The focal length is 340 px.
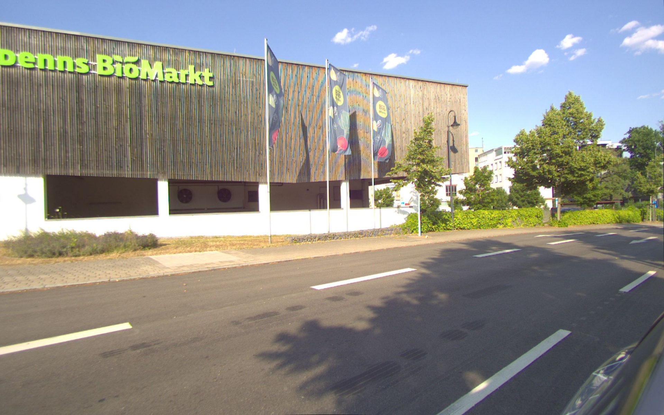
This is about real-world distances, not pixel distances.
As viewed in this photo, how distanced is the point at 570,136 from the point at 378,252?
65.5ft

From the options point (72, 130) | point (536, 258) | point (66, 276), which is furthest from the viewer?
point (72, 130)

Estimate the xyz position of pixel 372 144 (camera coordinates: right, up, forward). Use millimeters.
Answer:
(2259, 2885, 17389)

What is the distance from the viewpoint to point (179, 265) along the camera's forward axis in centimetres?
825

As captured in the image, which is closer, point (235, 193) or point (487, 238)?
point (487, 238)

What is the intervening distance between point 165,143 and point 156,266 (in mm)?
9037

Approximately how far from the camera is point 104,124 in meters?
14.6

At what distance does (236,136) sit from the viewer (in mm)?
16670

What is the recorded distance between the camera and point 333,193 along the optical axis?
25330mm

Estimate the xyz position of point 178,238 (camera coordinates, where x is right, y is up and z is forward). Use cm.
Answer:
(-658, -149, 1515)

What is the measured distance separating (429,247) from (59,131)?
15.3 metres

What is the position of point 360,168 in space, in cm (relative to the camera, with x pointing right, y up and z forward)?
(180, 184, 1903)

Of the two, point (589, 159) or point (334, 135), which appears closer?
point (334, 135)

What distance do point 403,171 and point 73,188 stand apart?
18843mm

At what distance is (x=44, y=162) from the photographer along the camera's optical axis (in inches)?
544

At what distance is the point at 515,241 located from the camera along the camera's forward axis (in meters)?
14.1

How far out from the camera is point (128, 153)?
14.9 meters

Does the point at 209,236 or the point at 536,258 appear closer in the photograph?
the point at 536,258

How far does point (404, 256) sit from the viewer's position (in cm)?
998

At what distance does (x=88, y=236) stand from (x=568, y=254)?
51.1 feet

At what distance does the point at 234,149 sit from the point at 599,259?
1445cm

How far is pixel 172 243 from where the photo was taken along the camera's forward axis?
12919 mm

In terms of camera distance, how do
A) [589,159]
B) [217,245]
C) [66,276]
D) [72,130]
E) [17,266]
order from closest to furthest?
[66,276], [17,266], [217,245], [72,130], [589,159]
